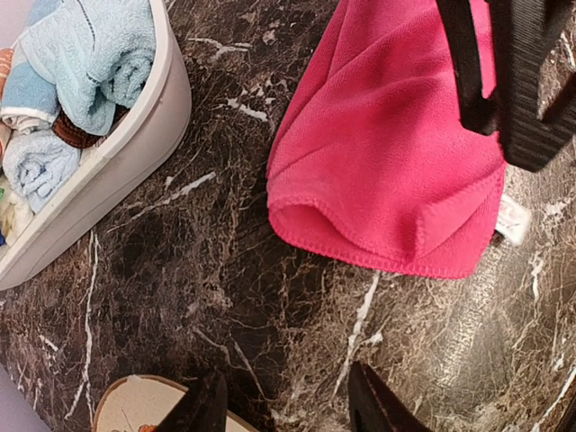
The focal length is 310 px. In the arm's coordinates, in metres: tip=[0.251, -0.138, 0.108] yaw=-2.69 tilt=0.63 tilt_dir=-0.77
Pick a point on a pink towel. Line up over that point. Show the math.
Pink towel: pixel (381, 184)
Spot straight below the gripper: (324, 326)
Offset right in the image ≈ 0.039 m
Offset up in the image ≈ 0.085 m
Image right, in the arm's axes = (cos(yaw), sin(yaw)) = (cos(-2.69), sin(-2.69)) = (-0.900, -0.436)
Image up, in the arm's axes = (-sin(yaw), cos(yaw)) = (0.436, -0.900)
Move = offset right · image right + offset up · image up = 0.039 · (-0.900, -0.436) + 0.085 · (0.436, -0.900) = (0.002, -0.094) m
Target = tip + move = (0.251, -0.138) + (0.002, -0.094) = (0.253, -0.232) m
Distance to move = √(0.002² + (-0.094)²) = 0.094 m
Lined up to begin with (within 0.02 m)? 0.094 ≥ 0.02, so no
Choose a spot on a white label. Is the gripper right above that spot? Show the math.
White label: pixel (513, 224)
Spot straight below the gripper: (324, 326)
Offset right in the image ≈ 0.119 m
Offset up in the image ≈ 0.056 m
Image right, in the arm's axes = (cos(yaw), sin(yaw)) = (cos(-2.69), sin(-2.69)) = (-0.900, -0.436)
Image up, in the arm's axes = (-sin(yaw), cos(yaw)) = (0.436, -0.900)
Move = offset right · image right + offset up · image up = 0.119 · (-0.900, -0.436) + 0.056 · (0.436, -0.900) = (-0.083, -0.102) m
Target = tip + move = (0.251, -0.138) + (-0.083, -0.102) = (0.168, -0.240) m
Distance to move = √((-0.083)² + (-0.102)²) = 0.132 m
Lined up (within 0.02 m)? 0.132 ≥ 0.02, so no
